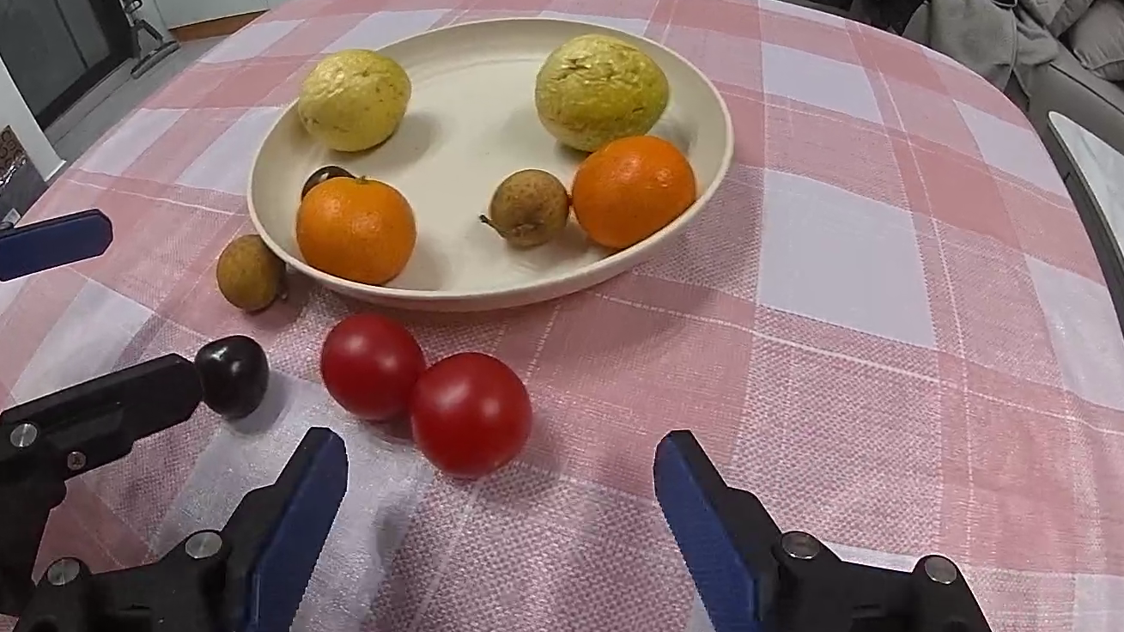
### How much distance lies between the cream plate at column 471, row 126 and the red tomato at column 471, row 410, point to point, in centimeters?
approx 15.6 centimeters

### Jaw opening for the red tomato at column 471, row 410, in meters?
I'd say 0.030 meters.

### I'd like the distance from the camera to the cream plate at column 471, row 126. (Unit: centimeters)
23.4 centimeters or so.

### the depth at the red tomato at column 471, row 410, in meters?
0.122 meters from the camera.

